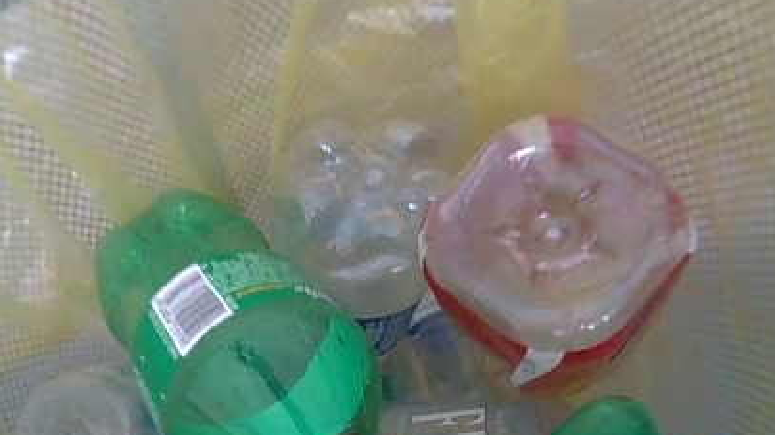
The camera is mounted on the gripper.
Q1. In top-left-origin pixel coordinates, would checking whether the y of the red-labelled bottle near x=557, y=244 exceeds the y of the green bottle near x=248, y=378 return true?
A1. No

Q2. Assuming x increases rightward, does the green bottle near x=248, y=378 have a larger x-coordinate than the image's centre pixel?
A2. No

Q3. If this photo were flipped upside down, would the red-labelled bottle near x=557, y=244 appear above the green bottle near x=248, y=378?
A3. No

Q4. Sorting detections by x descending, would the red-labelled bottle near x=557, y=244 come before or after an object sitting exactly at the image centre?
A4. Before

Q5. If the red-labelled bottle near x=557, y=244 is the target, which direction of camera turn would correct the aim, left or right?
A5. Right

